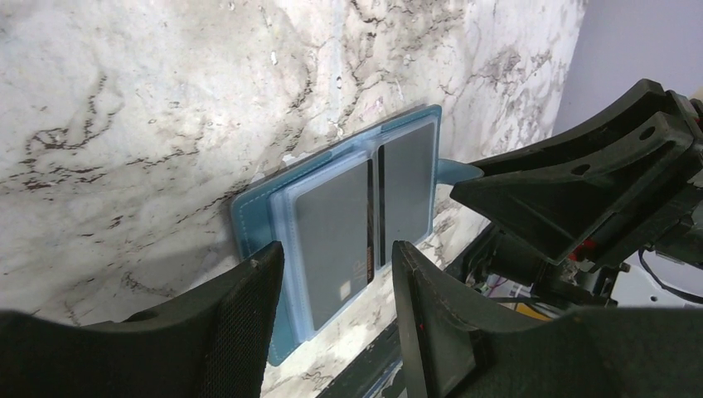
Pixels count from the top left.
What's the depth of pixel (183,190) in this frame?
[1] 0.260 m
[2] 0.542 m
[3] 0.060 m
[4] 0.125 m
4
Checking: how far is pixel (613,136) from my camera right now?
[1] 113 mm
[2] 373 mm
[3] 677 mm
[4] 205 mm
4
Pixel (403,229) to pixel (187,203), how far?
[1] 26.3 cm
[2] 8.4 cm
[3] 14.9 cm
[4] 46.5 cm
3
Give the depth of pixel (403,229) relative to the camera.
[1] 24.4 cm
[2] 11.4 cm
1
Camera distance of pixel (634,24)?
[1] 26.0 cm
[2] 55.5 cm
2
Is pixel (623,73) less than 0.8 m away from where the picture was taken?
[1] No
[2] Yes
2
